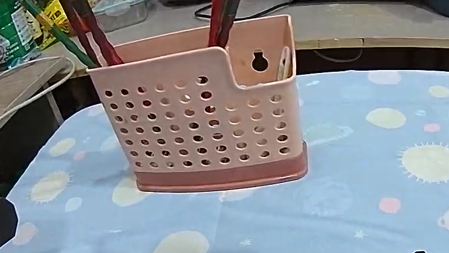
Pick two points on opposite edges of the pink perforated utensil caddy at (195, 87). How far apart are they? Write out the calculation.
Real span ≈ 16.0 cm
Opposite edges: (187, 30), (212, 190)
Apparent span = √((212 - 187)² + (190 - 30)²) = 162 px
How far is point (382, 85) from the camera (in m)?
0.484
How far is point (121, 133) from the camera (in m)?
0.336
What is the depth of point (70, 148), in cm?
47.2
